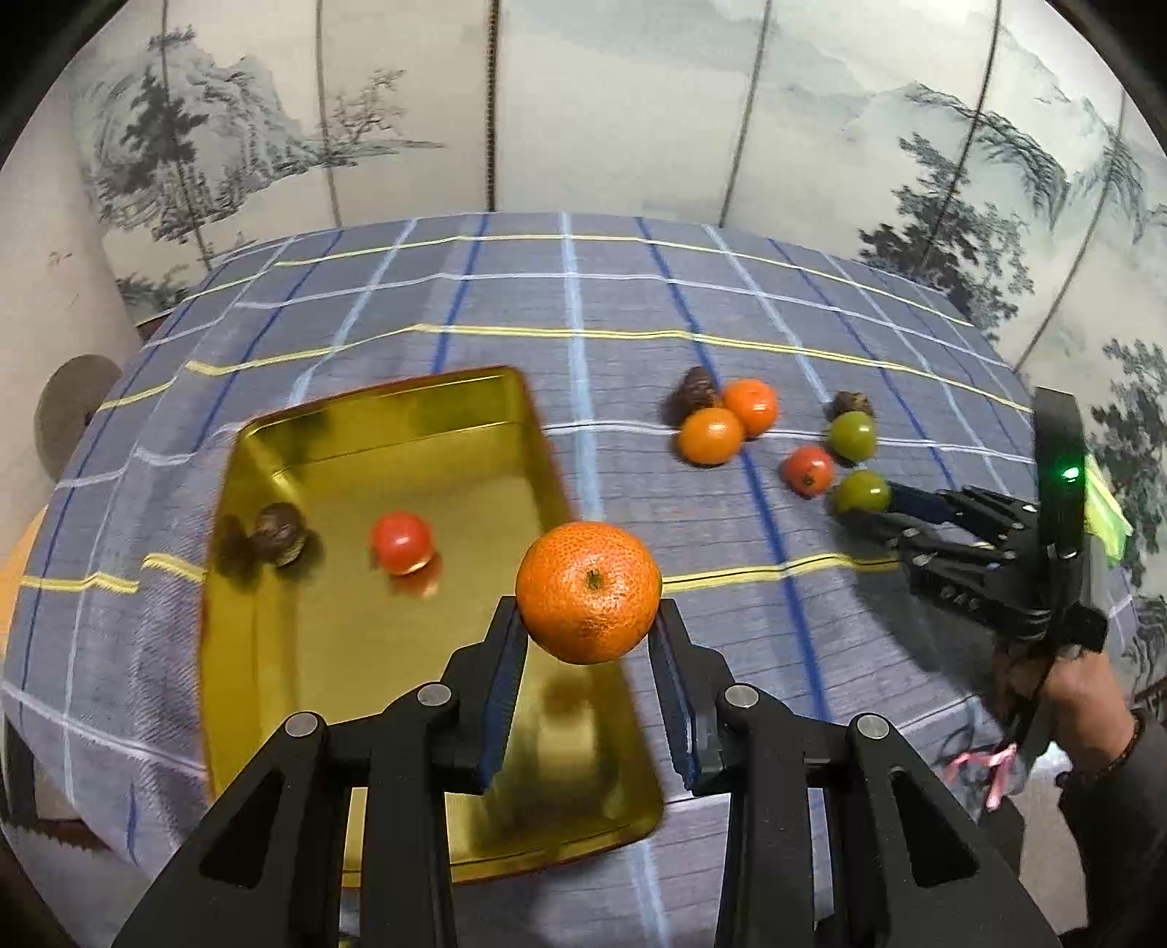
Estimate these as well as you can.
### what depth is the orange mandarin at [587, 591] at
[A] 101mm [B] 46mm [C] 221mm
[A]

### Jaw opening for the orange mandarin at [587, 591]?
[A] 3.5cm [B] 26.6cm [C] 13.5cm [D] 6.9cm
[A]

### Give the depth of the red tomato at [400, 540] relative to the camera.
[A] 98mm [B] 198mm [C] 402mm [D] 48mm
[B]

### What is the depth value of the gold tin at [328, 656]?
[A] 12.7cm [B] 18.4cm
[B]

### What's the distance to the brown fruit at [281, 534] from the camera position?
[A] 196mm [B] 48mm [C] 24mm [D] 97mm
[A]

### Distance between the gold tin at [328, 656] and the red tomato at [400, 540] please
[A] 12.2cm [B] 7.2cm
[B]

